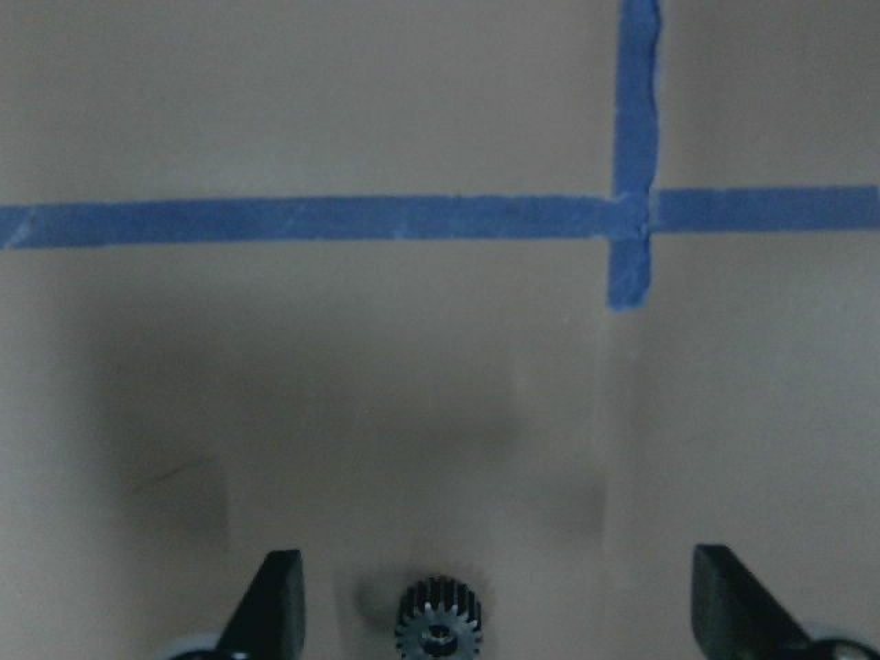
To point straight at the small black toothed bearing gear, the robot's hand shifts in its camera picture down.
The depth of the small black toothed bearing gear is 165mm.
The arm's lateral step to align the jaws with the small black toothed bearing gear is 14mm left.
